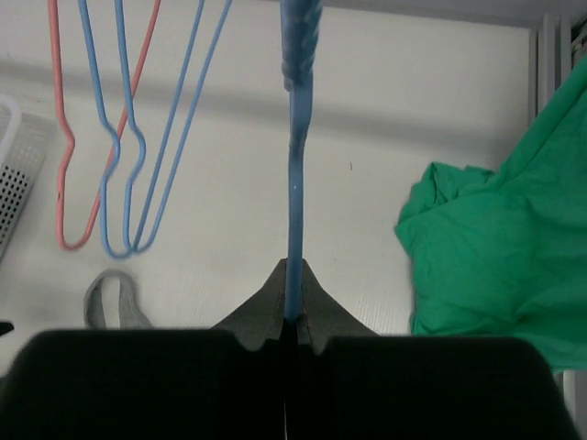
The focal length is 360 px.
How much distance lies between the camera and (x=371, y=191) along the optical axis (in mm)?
539

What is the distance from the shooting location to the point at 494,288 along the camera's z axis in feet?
1.430

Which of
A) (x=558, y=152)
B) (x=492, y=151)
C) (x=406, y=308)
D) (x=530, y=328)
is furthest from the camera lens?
(x=492, y=151)

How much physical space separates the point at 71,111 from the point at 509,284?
0.718 meters

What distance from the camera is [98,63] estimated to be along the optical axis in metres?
0.626

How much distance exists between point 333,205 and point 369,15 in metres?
0.350

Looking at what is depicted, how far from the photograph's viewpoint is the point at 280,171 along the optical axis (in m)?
0.556

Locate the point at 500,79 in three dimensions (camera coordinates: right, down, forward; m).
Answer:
(0.330, -0.233, 0.568)

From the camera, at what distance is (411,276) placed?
50.6 cm

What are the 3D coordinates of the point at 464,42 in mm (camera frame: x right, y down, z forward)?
(282, -302, 588)

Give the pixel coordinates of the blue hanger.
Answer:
[295, 183]

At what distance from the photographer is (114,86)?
61.3cm

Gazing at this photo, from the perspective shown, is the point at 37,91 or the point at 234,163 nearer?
the point at 234,163

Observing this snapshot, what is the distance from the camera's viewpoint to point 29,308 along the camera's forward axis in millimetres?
531

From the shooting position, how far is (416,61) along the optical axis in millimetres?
585

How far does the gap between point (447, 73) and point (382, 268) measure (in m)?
0.337

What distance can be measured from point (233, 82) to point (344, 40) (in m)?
0.201

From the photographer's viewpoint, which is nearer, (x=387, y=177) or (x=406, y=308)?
(x=406, y=308)
